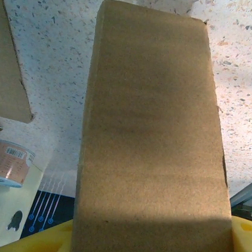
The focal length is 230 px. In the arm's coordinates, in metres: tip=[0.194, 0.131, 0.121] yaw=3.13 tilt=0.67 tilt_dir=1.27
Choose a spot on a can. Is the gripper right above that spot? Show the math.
Can: pixel (3, 165)
Where the gripper would land: (197, 37)
Offset right in the image ≈ -0.280 m
Offset up in the image ≈ -0.258 m
Image right, in the arm's axes = (cos(yaw), sin(yaw)) = (cos(3.13), sin(3.13)) = (-1.000, 0.012)
Image up, in the arm's axes = (-sin(yaw), cos(yaw)) = (-0.012, -1.000)
Move = offset right · image right + offset up · image up = -0.280 · (-1.000, 0.012) + (-0.258) · (-0.012, -1.000) = (0.283, 0.255) m
Goal = tip + move = (0.194, 0.131) + (0.283, 0.255) = (0.477, 0.386) m
Distance to move = √(0.283² + 0.255²) = 0.381 m
Lined up (within 0.02 m)? 0.381 ≥ 0.02, so no
